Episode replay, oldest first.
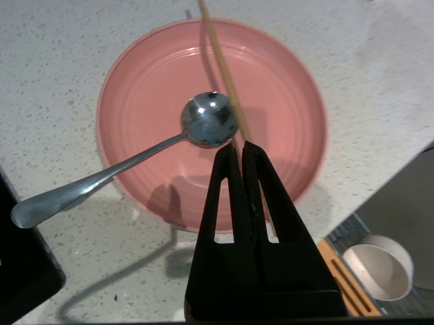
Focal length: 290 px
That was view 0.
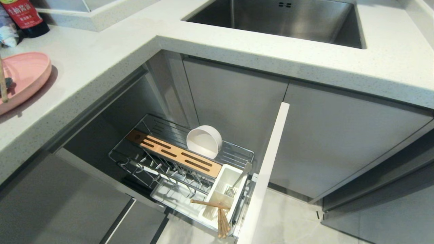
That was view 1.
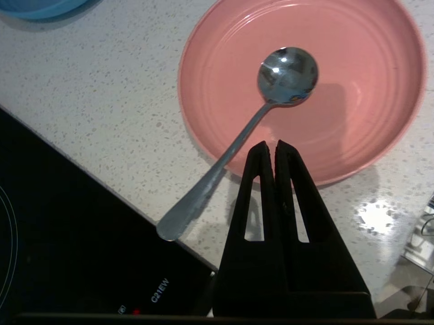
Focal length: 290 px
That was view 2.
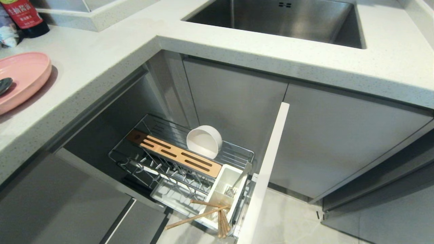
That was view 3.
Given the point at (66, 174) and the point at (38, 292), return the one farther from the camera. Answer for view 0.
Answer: The point at (66, 174).
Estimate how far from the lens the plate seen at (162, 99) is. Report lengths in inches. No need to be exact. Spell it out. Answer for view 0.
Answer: Ten inches.
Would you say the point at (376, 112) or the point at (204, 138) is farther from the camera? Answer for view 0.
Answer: The point at (376, 112).
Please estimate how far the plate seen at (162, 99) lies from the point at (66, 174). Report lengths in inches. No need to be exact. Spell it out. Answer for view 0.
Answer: Four inches.
